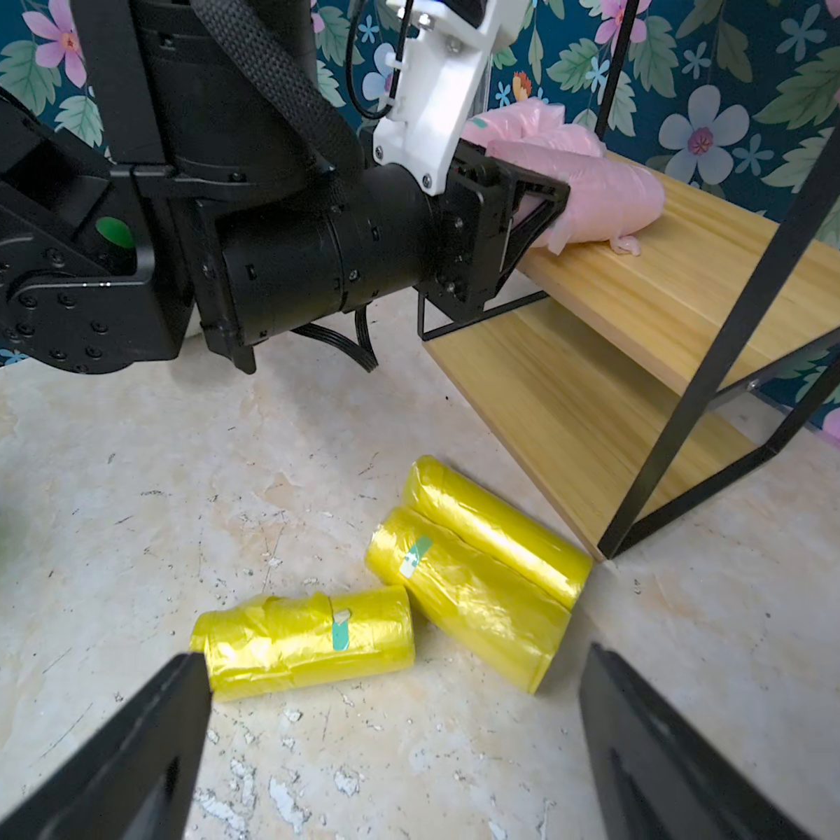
- fingertips to the yellow roll seen at column 274, row 645 (mm): 219
- wrist cam up-down from the gripper axis to the pink trash-bag roll seen at column 615, row 202 (mm; use signs: + is down): -62
- the pink trash-bag roll seen at column 615, row 202 side relative to gripper (left/right): right
- remaining stroke from the fingertips to the pink trash-bag roll seen at column 615, row 202 (mm): 288
